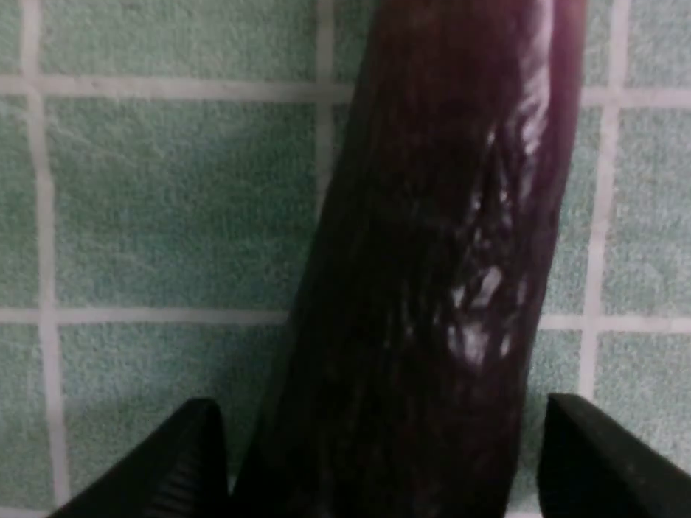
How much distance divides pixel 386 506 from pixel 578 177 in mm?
66

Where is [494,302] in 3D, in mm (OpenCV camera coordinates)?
(19, 6, 86)

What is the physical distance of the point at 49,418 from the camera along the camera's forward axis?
12.6 cm

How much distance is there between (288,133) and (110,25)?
0.111 ft

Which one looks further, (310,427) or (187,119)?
(187,119)

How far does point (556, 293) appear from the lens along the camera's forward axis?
121mm

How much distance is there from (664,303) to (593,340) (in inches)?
0.56

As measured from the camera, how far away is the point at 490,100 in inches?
3.30

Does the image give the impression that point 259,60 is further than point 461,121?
Yes

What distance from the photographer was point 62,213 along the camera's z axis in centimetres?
11.9

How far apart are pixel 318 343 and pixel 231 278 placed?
3.6cm

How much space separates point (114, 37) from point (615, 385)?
108 millimetres

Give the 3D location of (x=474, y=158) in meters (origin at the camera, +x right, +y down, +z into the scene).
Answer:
(0.016, -0.013, 0.084)

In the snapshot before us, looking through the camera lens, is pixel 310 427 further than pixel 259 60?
No

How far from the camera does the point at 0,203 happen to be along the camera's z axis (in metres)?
0.118

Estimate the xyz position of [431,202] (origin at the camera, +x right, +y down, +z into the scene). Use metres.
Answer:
(0.011, -0.007, 0.085)

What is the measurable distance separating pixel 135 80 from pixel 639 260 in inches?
3.68

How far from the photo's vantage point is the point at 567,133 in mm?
90

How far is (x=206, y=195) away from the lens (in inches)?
4.63

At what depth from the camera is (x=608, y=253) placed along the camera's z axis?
12.0 cm

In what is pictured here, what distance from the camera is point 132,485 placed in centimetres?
8.5
